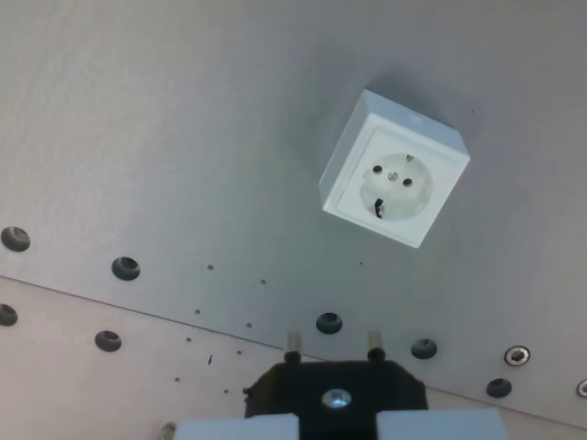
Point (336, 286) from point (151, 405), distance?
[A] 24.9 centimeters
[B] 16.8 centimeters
[B] 16.8 centimeters
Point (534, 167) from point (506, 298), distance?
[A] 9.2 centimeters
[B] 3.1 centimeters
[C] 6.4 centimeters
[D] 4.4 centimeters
[A] 9.2 centimeters
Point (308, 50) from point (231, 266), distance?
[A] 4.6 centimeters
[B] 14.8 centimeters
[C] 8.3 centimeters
[B] 14.8 centimeters
